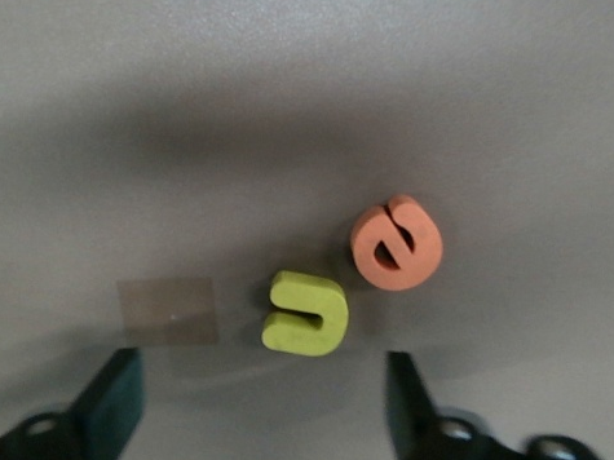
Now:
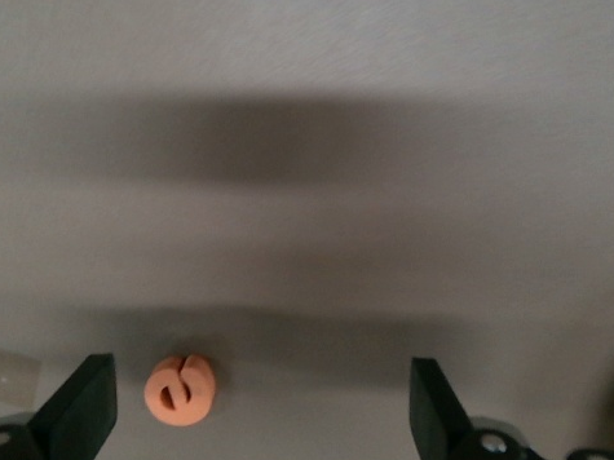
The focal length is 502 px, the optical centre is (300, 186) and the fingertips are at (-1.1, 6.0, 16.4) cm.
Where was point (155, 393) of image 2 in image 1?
[368, 254]
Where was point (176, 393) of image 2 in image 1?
[395, 245]
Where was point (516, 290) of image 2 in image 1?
out of view
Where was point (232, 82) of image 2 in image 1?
out of view
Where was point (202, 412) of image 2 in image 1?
[433, 262]
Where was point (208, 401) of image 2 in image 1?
[438, 244]
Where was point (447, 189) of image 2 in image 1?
out of view
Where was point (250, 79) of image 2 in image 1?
out of view
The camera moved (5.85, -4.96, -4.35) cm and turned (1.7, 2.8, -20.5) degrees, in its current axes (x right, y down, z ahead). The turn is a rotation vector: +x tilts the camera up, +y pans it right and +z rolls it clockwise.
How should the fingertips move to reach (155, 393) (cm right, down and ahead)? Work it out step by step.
In image 1: (368, 254)
Lens distortion: small
Corrected for the turn = (368, 254) rotated by (-1.7, -2.8, 20.5) degrees = (313, 284)
Parallax in x = 313 − 155 = 158 px
Pixels from centre = 313 − 300 = 13 px
Depth = (focal length × move right − pixels from centre × move ahead) ÷ parallax = (502 × 5.85 − 13 × (-4.35)) ÷ 158 = (2936.7 − (-56.55)) ÷ 158 = 2993.25 ÷ 158 = 18.9 cm
Right of the camera = (x − centre x) × depth ÷ focal length = (155 − 300) × 18.9 ÷ 502 = -5.5 cm
Down from the camera = (y − centre y) × depth ÷ focal length = (393 − 186) × 18.9 ÷ 502 = 7.8 cm
Offset = (right, down, depth) − fingertips = (-5.5, 7.8, 18.9) − (-1.1, 6.0, 16.4) = (-4.4, 1.8, 2.5) cm
Would the fingertips close on that exact spot? no
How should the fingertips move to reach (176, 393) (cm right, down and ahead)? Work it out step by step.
In image 1: (395, 245)
Lens distortion: small
Corrected for the turn = (395, 245) rotated by (-1.7, -2.8, 20.5) degrees = (342, 285)
Parallax in x = 342 − 176 = 166 px
Pixels from centre = 342 − 300 = 42 px
Depth = (focal length × move right − pixels from centre × move ahead) ÷ parallax = (502 × 5.85 − 42 × (-4.35)) ÷ 166 = (2936.7 − (-182.7)) ÷ 166 = 3119.4 ÷ 166 = 18.8 cm
Right of the camera = (x − centre x) × depth ÷ focal length = (176 − 300) × 18.8 ÷ 502 = -4.6 cm
Down from the camera = (y − centre y) × depth ÷ focal length = (393 − 186) × 18.8 ÷ 502 = 7.8 cm
Offset = (right, down, depth) − fingertips = (-4.6, 7.8, 18.8) − (-1.1, 6.0, 16.4) = (-3.5, 1.8, 2.4) cm
Would the fingertips close on that exact spot? no
